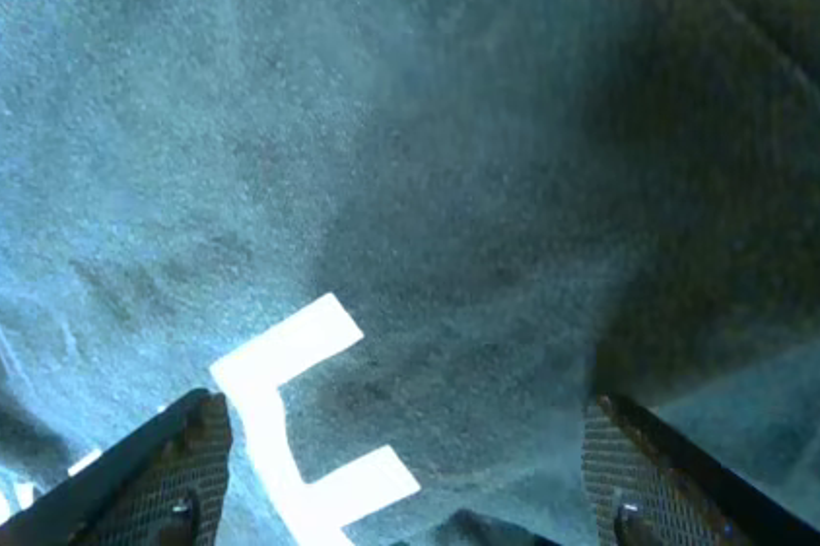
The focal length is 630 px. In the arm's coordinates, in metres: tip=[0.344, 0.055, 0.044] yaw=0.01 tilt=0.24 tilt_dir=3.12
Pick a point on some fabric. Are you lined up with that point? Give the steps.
Fabric: pixel (467, 100)
Spot straight below the gripper: (437, 324)
Gap right in the image ≈ 0.002 m
Gap up in the image ≈ 0.041 m
Image right, in the arm's axes = (cos(yaw), sin(yaw)) = (cos(0.01), sin(0.01)) = (1.000, 0.010)
Image up, in the arm's axes = (-sin(yaw), cos(yaw)) = (-0.010, 1.000)
Move = gap right * image right + gap up * image up = 0.002 * (1.000, 0.010) + 0.041 * (-0.010, 1.000) = (0.002, 0.041) m
Target = tip + move = (0.344, 0.055) + (0.002, 0.041) = (0.346, 0.096) m
Distance to move = sqrt(0.002^2 + 0.041^2) = 0.041 m
Lined up (within 0.02 m)? 0.041 >= 0.02, so no
